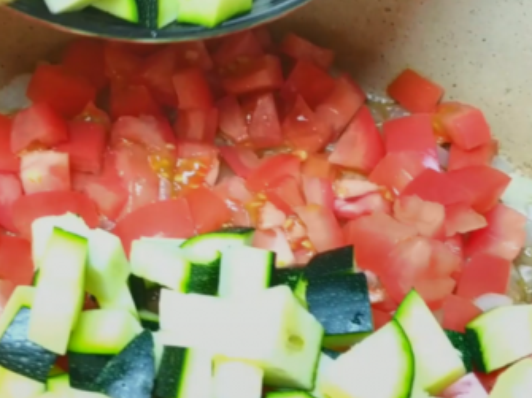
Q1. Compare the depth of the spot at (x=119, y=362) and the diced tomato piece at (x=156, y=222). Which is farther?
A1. diced tomato piece at (x=156, y=222)

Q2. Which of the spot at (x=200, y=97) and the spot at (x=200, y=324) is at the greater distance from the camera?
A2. spot at (x=200, y=97)

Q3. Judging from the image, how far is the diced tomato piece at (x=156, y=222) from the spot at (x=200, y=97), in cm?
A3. 3.5

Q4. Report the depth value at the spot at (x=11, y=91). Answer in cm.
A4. 28.7

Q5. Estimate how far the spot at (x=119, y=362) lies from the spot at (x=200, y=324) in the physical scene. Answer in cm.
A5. 1.7

